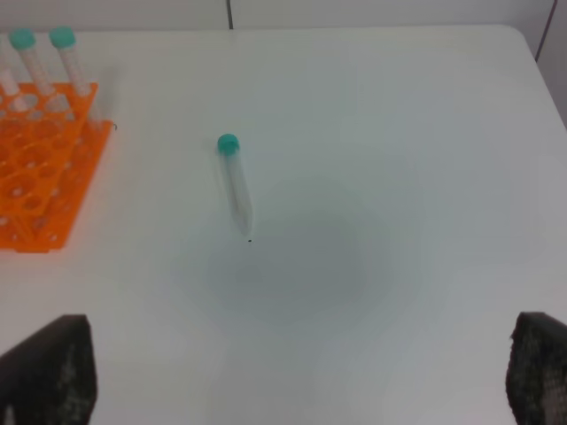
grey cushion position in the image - Not in this picture.
sensor-to-point at <428, 40> distance - 67.9 cm.
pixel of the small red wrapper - Small red wrapper not visible.
estimated depth of the point at <112, 284> - 44.4 cm.
rack pixel - <40, 177>
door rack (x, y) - Not found.
